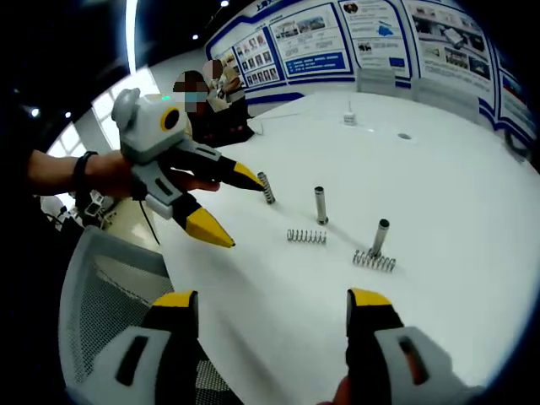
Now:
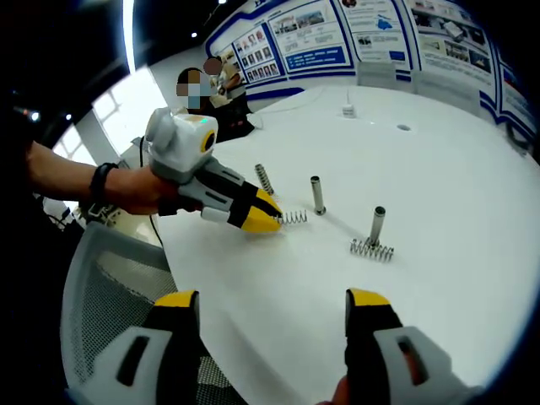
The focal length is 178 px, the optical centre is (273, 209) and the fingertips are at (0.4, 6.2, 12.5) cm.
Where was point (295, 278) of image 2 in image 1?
[297, 287]
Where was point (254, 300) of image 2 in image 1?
[255, 307]
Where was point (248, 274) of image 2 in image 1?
[249, 282]
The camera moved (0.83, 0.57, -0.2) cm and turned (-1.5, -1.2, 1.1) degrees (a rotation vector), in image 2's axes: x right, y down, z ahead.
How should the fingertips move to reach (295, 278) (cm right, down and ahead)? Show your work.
Match in image 1: (297, 287)
Lens distortion: small
With the camera's turn undone = (297, 287) rotated by (1.5, 1.2, -1.1) degrees = (302, 281)
Parallax in x = 302 − 295 = 7 px, too small to triangulate
Depth by eye ≈ 18.8 cm
Right of the camera ≈ 2.5 cm
Down from the camera ≈ 7.8 cm
Offset = (right, down, depth) − fingertips = (2.5, 7.8, 18.8) − (0.4, 6.2, 12.5) = (2.1, 1.6, 6.3) cm
Between the fingers? no
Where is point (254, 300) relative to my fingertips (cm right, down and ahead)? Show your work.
Match in image 1: (255, 307)
Lens distortion: too large to triangulate
Depth by eye ≈ 18.2 cm
Right of the camera ≈ -2.1 cm
Down from the camera ≈ 10.4 cm
Offset = (right, down, depth) − fingertips = (-2.1, 10.4, 18.2) − (0.4, 6.2, 12.5) = (-2.5, 4.2, 5.7) cm
Between the fingers? no
